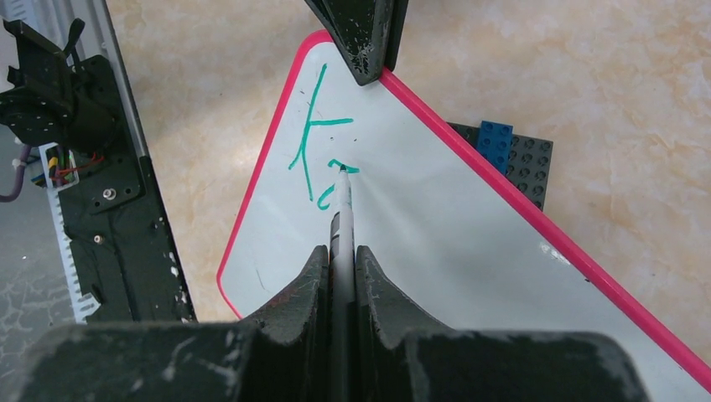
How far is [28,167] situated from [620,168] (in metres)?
0.69

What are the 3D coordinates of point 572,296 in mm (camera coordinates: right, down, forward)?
(91, 39, 151)

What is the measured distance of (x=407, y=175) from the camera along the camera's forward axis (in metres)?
0.18

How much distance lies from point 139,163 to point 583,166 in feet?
1.65

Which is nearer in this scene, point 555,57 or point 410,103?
point 410,103

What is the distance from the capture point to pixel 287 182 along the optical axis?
0.770 feet

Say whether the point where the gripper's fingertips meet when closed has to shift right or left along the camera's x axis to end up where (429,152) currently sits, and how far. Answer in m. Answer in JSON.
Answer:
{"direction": "right", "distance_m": 0.037}

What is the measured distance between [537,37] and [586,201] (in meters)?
0.19

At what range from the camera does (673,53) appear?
391mm

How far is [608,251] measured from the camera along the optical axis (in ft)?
1.19

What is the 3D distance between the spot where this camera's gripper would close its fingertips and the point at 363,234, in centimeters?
6.1

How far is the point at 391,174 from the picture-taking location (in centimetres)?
18.2

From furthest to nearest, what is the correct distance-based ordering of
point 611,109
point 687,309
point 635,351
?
point 611,109 > point 687,309 > point 635,351

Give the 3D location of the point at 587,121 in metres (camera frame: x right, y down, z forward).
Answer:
(0.250, -0.089, 0.388)

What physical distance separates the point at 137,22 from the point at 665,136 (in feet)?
2.10

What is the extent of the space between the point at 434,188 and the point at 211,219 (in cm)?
31.7

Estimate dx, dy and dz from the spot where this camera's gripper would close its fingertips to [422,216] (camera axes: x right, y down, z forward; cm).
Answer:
(3.7, -1.4, 3.1)

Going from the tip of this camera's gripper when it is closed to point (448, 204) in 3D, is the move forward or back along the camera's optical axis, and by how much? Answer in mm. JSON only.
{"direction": "forward", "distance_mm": 19}

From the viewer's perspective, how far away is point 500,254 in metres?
0.16

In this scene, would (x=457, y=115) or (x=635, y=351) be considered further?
(x=457, y=115)

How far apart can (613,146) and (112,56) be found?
0.61 metres

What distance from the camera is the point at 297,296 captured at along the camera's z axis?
8.8cm

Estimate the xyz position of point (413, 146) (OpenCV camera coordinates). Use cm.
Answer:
(2.7, -2.7, 16.8)

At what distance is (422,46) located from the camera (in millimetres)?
421

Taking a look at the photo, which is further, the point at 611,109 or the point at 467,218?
the point at 611,109

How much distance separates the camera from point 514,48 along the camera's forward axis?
1.343 feet

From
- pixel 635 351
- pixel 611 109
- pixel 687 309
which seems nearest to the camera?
pixel 635 351
